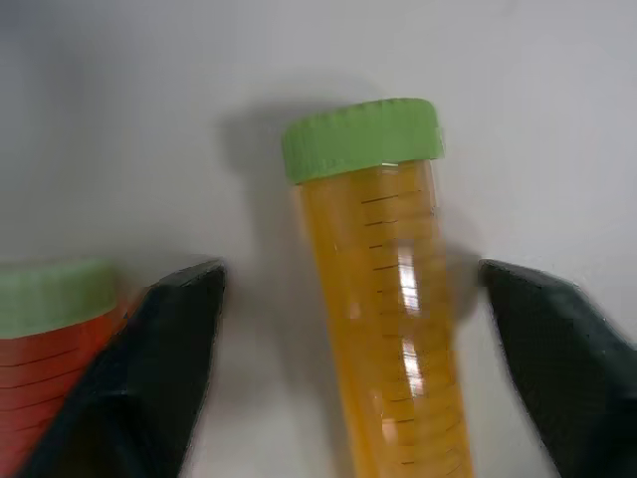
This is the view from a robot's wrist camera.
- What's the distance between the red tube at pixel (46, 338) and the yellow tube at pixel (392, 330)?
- about 7.8 centimetres
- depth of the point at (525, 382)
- about 8.5 centimetres
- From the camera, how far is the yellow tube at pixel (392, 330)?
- about 8.7 centimetres
